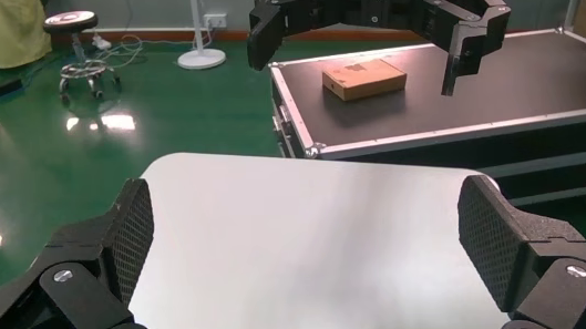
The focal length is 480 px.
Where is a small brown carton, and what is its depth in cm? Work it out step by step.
Pixel: (363, 79)
Edge pixels: (326, 87), (403, 72)
Size in pixels = sqrt((403 - 326)**2 + (87 - 72)**2) = 78 px
Actual size ~ 26.2 cm
Depth = focal length * actual size / size in pixels = 480 * 26.2 / 78 = 161.2 cm
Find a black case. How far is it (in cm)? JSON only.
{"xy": [490, 105], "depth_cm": 150.7}
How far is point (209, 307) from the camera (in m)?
0.570
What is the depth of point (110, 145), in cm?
243.5
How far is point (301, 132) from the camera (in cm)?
143.0
